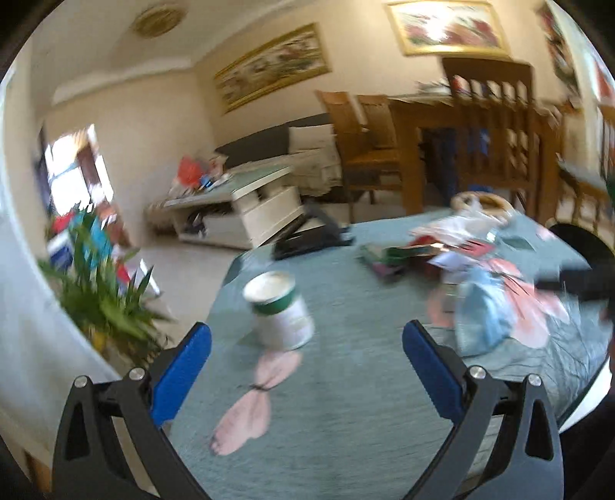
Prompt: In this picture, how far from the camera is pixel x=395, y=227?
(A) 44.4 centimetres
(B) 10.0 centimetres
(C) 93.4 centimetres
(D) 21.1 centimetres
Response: (A) 44.4 centimetres

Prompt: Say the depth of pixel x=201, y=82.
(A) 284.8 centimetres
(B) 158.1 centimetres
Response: (A) 284.8 centimetres

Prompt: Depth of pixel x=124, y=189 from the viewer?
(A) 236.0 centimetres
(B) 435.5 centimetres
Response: (A) 236.0 centimetres

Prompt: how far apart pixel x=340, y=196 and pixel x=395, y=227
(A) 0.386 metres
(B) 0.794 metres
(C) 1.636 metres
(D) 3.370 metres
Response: (C) 1.636 metres

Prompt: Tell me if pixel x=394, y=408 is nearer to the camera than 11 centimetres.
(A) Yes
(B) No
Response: (B) No

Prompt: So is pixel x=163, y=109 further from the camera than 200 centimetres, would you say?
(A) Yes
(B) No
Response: (A) Yes

